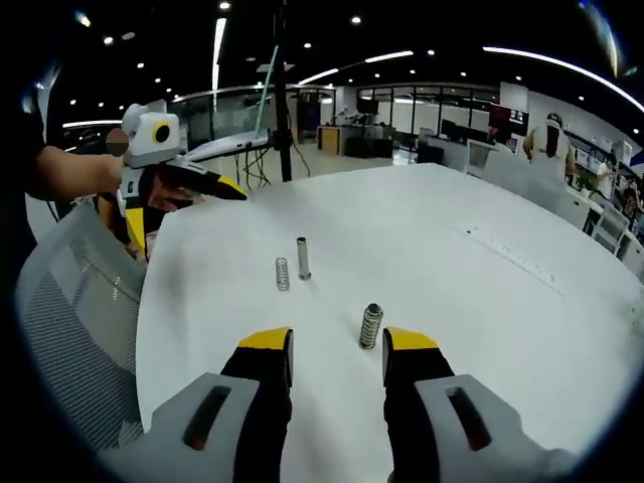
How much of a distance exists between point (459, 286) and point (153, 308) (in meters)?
0.425

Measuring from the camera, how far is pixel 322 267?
0.971ft

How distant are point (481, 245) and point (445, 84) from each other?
5978 millimetres

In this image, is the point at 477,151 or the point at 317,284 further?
the point at 477,151

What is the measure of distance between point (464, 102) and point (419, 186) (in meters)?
5.598

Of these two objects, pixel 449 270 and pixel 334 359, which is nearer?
pixel 334 359

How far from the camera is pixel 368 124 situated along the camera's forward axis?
4.894m

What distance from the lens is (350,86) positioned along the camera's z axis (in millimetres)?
5154

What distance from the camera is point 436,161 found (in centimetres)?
412.9

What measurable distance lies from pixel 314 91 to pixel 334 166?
9.827ft

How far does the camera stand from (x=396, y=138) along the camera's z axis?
528.5cm

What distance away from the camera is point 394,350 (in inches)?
3.09

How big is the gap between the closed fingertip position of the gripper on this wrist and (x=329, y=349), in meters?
0.077

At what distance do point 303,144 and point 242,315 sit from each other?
19.868 feet

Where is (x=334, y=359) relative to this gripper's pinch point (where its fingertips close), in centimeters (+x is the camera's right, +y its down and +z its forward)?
(0.0, 5.3, 5.1)

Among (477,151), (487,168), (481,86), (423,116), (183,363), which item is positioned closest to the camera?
(183,363)

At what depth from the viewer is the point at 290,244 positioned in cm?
34.7

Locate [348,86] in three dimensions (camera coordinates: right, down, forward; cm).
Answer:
(53.3, -448.1, 515.8)

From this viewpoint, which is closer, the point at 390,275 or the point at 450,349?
the point at 450,349

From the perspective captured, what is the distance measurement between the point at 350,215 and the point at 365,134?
17.224 feet

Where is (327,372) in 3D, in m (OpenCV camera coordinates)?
(-0.003, 0.122, 0.165)

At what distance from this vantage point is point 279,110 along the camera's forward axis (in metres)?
0.597

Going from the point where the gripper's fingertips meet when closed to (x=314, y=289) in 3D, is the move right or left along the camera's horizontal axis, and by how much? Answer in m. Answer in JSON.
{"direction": "left", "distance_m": 0.024}

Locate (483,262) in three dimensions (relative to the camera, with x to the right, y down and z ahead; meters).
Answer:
(0.260, 0.042, 0.294)

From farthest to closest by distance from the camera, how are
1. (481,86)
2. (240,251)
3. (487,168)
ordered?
(481,86) > (487,168) > (240,251)

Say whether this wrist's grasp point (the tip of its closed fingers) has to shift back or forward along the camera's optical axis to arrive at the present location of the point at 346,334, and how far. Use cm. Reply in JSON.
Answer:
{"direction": "forward", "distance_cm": 7.7}

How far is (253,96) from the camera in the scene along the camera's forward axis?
14.558 feet
